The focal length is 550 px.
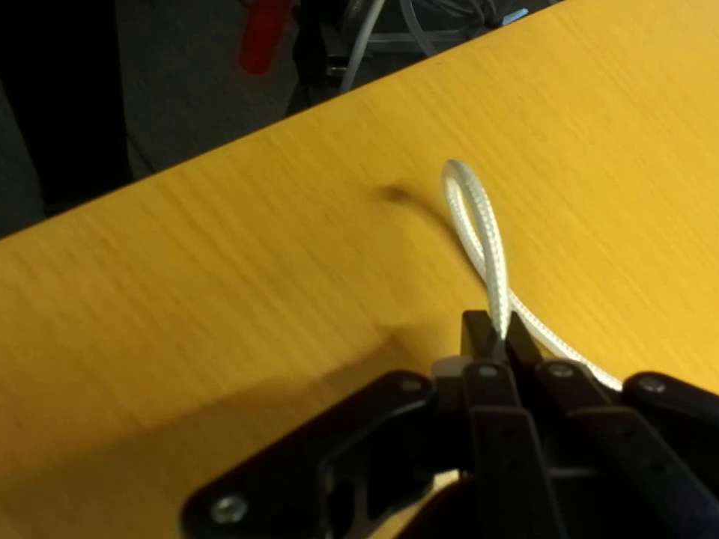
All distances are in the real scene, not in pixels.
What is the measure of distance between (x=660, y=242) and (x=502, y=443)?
7.49 inches

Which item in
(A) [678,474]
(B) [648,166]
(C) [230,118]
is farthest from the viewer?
(C) [230,118]

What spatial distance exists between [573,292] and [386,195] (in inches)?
3.37

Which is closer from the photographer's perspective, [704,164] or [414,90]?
[414,90]

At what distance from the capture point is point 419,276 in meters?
0.197

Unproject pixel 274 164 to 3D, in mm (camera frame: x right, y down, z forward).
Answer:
(-29, -36, 193)

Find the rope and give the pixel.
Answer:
(496, 265)

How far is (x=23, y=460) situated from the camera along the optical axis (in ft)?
0.472

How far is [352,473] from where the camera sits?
100 mm

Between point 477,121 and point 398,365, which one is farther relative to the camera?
point 477,121

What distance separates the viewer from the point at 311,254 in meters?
0.186

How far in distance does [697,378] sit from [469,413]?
0.564ft

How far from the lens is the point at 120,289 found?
0.539 feet

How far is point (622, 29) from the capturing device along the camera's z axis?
280mm

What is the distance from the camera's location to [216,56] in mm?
1194

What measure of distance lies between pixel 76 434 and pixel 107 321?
0.102 ft

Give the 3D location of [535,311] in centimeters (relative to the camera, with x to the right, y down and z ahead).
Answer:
(6.8, 1.6, 20.8)

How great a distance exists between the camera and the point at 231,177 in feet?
0.612
